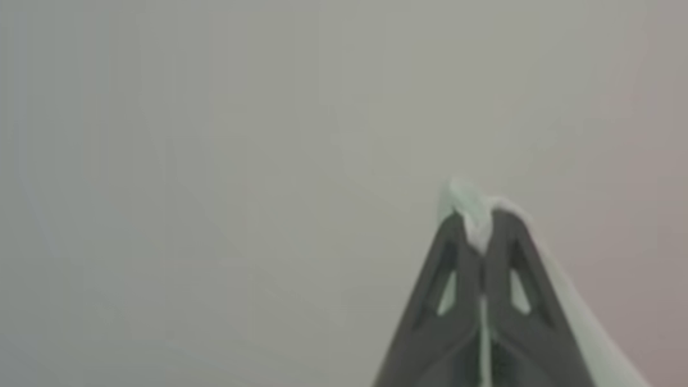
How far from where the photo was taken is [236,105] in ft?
0.886

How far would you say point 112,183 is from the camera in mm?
302

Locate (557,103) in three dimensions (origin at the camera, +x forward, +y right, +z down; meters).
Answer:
(0.234, 0.082, -0.035)

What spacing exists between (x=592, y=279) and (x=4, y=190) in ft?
0.856

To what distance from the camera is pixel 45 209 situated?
313 mm

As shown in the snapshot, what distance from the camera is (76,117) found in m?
0.291

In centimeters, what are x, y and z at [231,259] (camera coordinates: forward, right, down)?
(30.7, -4.9, 3.0)

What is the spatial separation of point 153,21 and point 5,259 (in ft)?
0.454

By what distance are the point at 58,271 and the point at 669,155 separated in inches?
10.91

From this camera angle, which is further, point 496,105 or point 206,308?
point 206,308

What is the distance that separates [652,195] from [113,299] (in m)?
0.251

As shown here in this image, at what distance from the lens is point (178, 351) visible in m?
0.332

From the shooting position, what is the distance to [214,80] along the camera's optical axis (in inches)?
10.52

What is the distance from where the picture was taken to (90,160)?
299mm

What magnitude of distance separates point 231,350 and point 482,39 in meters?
0.196

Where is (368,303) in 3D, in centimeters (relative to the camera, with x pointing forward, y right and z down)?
(30.3, 1.2, 5.2)

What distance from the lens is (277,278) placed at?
0.307 m

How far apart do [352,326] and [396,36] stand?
5.67 inches

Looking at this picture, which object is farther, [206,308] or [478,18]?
[206,308]

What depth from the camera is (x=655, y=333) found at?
0.266 metres
